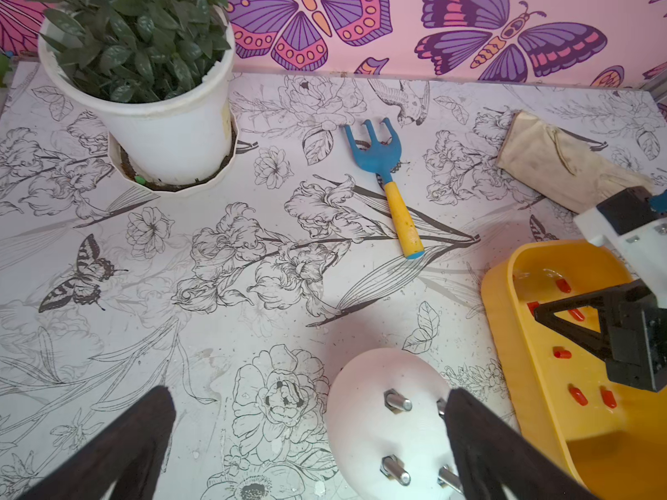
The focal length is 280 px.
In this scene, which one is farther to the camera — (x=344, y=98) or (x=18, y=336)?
(x=344, y=98)

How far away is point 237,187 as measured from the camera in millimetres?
370

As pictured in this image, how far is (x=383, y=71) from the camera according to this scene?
50.7 centimetres

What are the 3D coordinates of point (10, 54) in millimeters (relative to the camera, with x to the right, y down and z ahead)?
(-495, -281, 382)

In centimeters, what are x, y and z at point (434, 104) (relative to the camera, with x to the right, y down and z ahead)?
(16.9, -23.2, 48.9)

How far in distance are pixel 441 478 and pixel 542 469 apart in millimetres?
174

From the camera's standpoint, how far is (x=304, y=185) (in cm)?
39.1

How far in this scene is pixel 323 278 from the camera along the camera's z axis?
35.4 cm

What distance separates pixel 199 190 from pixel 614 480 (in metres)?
0.551

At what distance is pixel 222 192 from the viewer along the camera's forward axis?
0.363 meters

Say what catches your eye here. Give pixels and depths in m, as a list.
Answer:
- green plant [145,54]: 0.216 m
- yellow handle [403,218]: 0.378 m

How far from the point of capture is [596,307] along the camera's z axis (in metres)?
0.279

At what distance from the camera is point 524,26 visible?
1.563ft

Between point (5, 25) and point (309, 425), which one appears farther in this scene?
point (5, 25)

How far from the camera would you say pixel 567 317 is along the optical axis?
0.402 meters

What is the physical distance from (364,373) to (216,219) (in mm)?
249

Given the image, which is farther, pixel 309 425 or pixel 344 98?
pixel 344 98

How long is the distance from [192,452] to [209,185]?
28.1 cm
